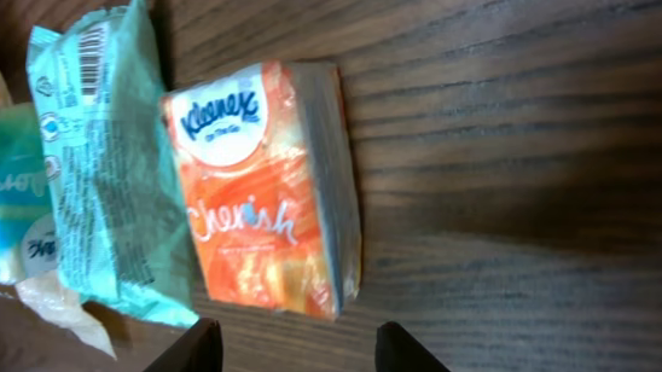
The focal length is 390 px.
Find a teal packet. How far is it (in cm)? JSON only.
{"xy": [127, 257], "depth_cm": 14.7}
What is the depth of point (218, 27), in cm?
13.4
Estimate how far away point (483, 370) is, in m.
0.121
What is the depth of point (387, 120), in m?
0.113
